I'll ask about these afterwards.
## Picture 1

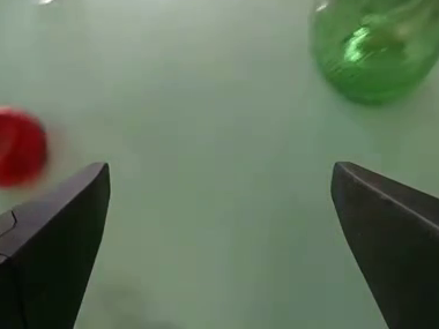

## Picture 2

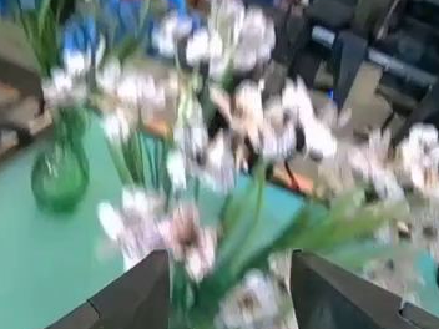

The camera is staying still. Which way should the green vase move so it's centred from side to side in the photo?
right
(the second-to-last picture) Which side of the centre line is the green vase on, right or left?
right
